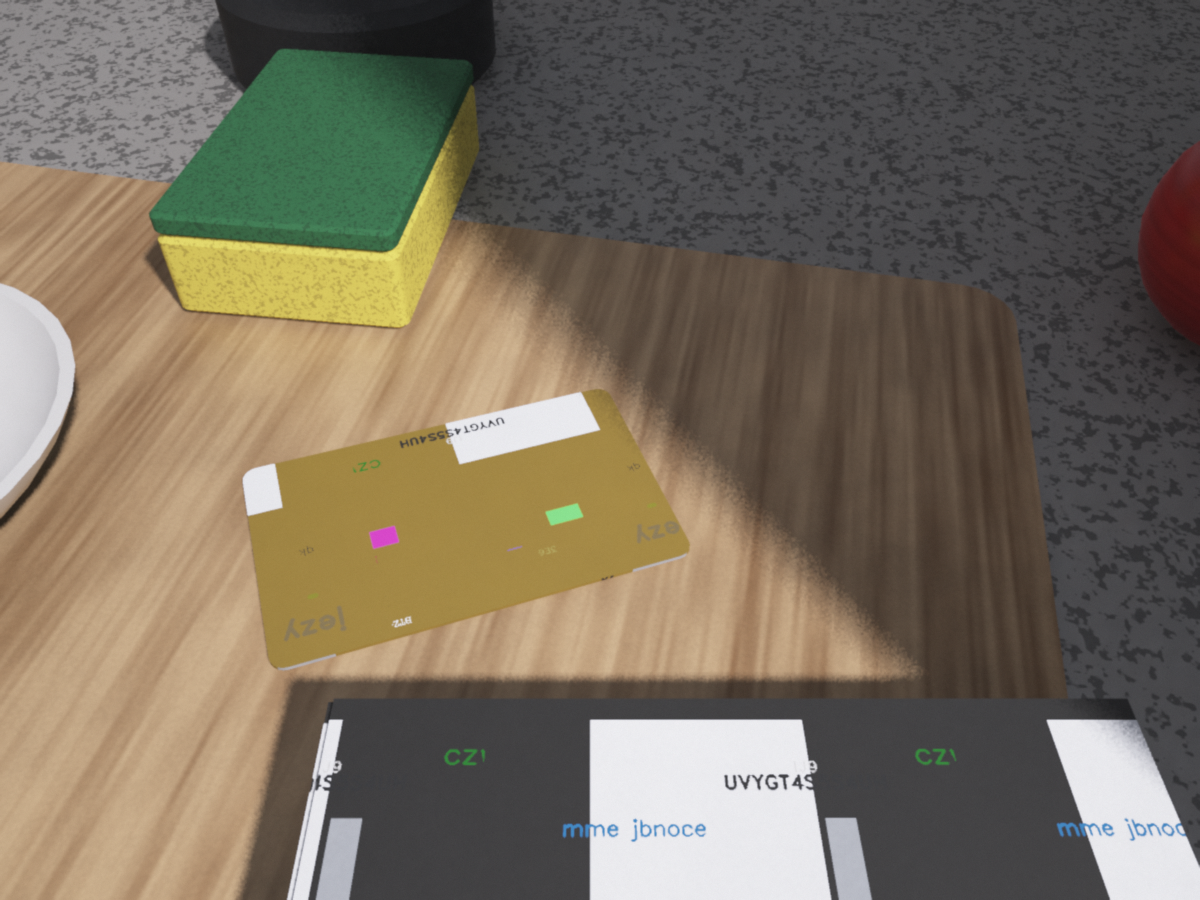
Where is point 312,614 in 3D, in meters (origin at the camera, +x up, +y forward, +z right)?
(-0.032, 0.193, -0.056)

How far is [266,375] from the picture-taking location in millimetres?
242

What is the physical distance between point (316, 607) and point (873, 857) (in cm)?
11.4

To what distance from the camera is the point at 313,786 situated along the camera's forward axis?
139mm

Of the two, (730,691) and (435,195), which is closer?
(730,691)

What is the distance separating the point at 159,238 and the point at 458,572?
4.69 inches

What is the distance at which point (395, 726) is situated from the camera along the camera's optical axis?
0.474ft

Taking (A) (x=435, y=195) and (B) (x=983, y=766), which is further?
(A) (x=435, y=195)

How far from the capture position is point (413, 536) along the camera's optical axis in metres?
0.206

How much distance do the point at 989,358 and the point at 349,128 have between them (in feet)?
0.588

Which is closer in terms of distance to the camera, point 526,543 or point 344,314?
point 526,543

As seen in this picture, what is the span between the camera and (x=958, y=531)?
210 mm

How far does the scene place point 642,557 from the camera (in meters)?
0.203

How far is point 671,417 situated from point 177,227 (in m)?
0.128

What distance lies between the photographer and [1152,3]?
1.350 ft

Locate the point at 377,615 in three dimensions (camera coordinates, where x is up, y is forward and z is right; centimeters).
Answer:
(-3.2, 19.3, -4.3)

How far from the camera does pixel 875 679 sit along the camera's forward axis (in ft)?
0.606
